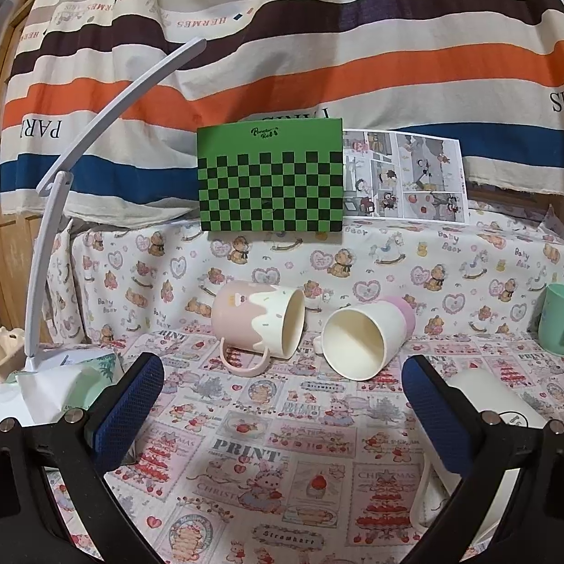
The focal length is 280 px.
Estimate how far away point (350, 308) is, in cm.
27.0
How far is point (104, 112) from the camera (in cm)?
19.6
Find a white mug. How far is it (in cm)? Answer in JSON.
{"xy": [359, 339], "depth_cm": 30.1}
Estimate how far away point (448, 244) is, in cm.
31.6
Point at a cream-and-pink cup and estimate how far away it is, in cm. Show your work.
Position in the image: (255, 318)
Edge pixels: (250, 377), (262, 284)
Span in the image = sqrt((262 - 250)^2 + (377 - 284)^2) = 94 px
Actual span: about 10.3 cm
Depth = focal length * actual span / span in the image = 280 * 10.3 / 94 = 30.7 cm
